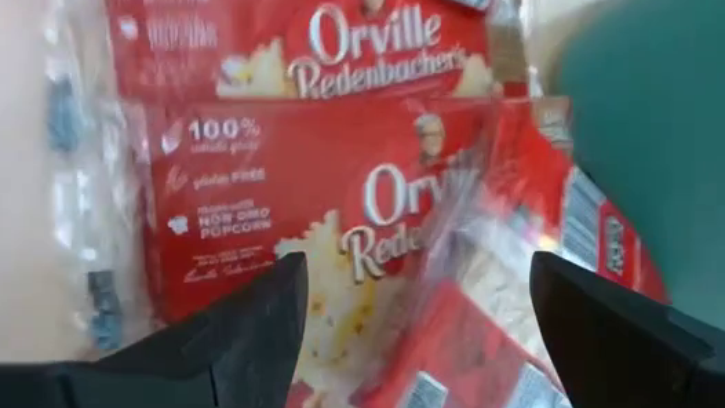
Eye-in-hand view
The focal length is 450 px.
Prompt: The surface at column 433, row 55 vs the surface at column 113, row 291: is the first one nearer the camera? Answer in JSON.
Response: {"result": false}

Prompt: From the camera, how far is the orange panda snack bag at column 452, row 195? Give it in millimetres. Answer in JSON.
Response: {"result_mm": null}

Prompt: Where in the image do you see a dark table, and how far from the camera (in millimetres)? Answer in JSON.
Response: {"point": null, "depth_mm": null}

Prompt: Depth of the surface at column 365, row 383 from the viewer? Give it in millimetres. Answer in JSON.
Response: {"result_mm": 115}

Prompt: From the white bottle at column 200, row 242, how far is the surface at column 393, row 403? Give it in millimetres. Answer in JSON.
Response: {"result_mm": null}

